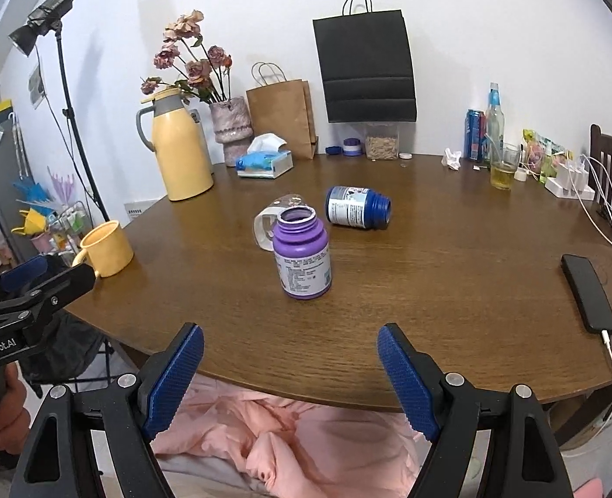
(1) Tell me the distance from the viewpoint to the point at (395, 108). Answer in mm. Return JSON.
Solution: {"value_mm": 616}
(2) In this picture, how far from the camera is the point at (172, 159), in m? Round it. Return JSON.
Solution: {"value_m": 0.62}
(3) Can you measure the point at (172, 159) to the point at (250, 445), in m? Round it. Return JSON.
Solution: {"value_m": 0.66}
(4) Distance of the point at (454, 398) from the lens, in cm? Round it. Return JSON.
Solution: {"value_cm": 6}
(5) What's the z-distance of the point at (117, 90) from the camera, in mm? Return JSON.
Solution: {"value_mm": 883}
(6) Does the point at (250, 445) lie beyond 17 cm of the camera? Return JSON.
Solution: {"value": true}
